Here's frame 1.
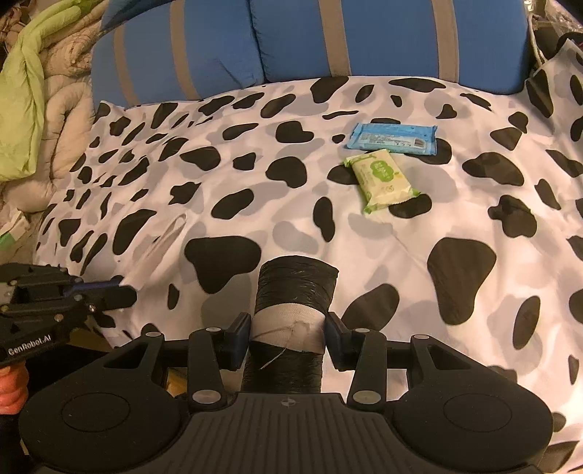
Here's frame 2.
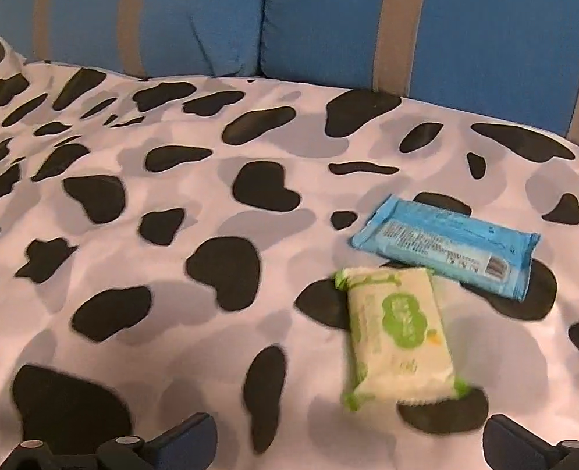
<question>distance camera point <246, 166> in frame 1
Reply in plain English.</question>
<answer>The range from the camera to point <246, 166> in frame 1 is 0.404 metres.</answer>
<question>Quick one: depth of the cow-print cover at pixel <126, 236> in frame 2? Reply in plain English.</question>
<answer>The camera is separated from the cow-print cover at pixel <126, 236> in frame 2 by 0.346 metres.</answer>
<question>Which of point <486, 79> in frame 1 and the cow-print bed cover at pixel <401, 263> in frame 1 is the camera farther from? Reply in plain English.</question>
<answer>Of the pair point <486, 79> in frame 1 and the cow-print bed cover at pixel <401, 263> in frame 1, the one farther out is point <486, 79> in frame 1.</answer>
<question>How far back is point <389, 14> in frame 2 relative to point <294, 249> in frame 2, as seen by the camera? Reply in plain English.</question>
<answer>The range offset of point <389, 14> in frame 2 beyond point <294, 249> in frame 2 is 0.109 metres.</answer>
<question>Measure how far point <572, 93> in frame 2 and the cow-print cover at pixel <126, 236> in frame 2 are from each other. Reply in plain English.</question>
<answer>The actual distance between point <572, 93> in frame 2 and the cow-print cover at pixel <126, 236> in frame 2 is close to 0.445 metres.</answer>
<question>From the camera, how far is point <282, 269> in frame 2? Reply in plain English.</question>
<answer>From where the picture was taken, point <282, 269> in frame 2 is about 0.305 metres away.</answer>
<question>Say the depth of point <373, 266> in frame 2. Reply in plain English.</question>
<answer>Point <373, 266> in frame 2 appears at a camera distance of 0.297 metres.</answer>
